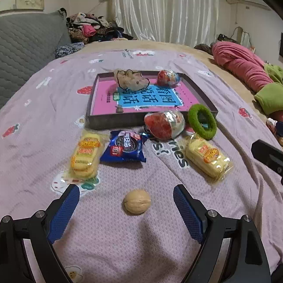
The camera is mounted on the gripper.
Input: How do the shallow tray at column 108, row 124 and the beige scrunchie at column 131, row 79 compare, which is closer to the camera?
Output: the shallow tray
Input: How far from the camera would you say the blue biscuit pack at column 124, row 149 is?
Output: 21.3 cm
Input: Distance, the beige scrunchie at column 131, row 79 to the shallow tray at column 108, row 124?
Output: 16.1 cm
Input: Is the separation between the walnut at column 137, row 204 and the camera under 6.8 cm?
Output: nope
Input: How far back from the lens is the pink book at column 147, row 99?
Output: 34.3 cm
